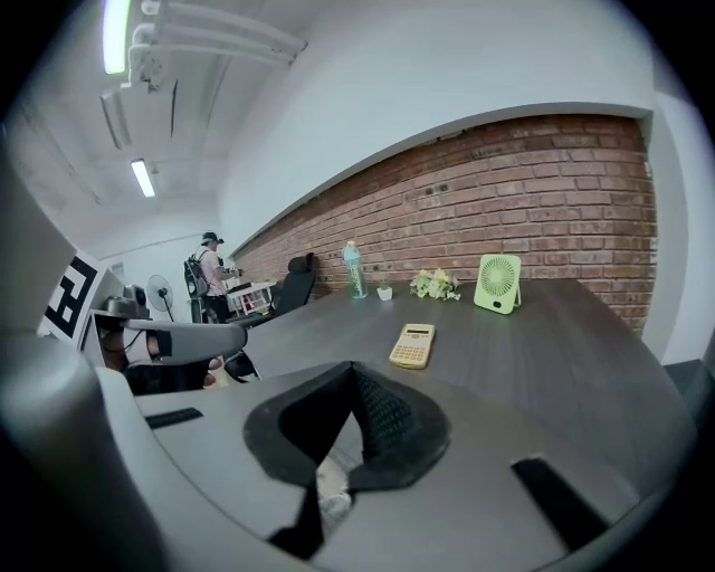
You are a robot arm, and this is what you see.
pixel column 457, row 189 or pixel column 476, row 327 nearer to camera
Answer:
Pixel column 476, row 327.
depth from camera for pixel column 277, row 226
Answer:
About 174 cm.
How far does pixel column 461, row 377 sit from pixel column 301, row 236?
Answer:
About 156 cm.
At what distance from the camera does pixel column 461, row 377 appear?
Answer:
About 25 cm.
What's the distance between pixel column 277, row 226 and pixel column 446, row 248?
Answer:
About 172 cm.
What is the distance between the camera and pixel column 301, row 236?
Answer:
About 150 cm.
